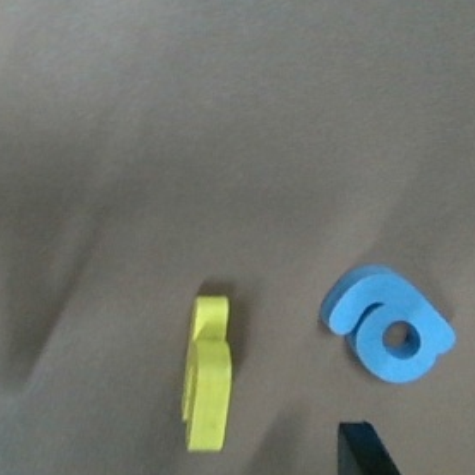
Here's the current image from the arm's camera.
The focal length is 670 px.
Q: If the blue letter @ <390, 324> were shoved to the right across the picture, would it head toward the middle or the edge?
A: the edge
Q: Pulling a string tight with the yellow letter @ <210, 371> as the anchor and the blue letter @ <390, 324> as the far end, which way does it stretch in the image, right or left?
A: right
